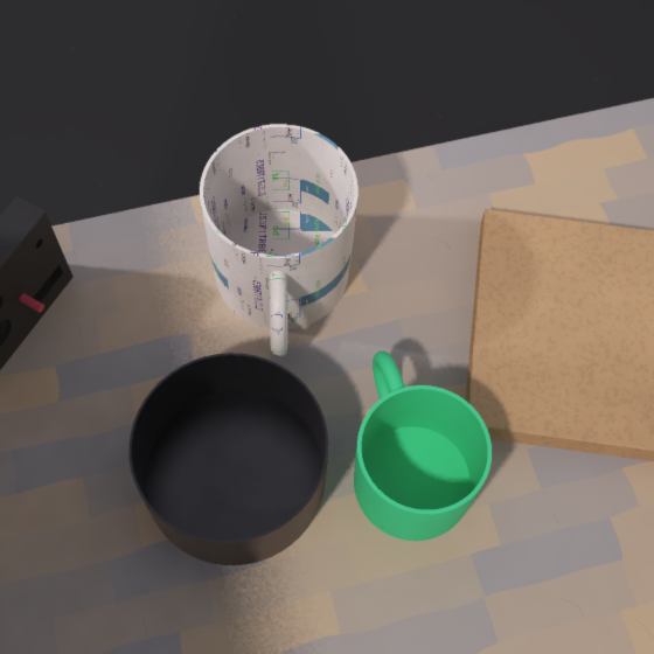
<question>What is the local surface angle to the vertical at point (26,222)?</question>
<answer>89 degrees</answer>
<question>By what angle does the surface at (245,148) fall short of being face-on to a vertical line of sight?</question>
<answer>90 degrees</answer>
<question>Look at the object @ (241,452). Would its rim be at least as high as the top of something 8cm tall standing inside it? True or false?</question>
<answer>false</answer>
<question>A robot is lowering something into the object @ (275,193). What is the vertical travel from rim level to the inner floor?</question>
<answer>9cm</answer>
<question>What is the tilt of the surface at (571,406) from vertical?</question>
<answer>90 degrees</answer>
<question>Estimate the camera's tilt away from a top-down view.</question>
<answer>25 degrees</answer>
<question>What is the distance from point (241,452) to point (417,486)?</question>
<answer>11cm</answer>
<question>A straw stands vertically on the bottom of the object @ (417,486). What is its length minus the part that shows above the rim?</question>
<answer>6cm</answer>
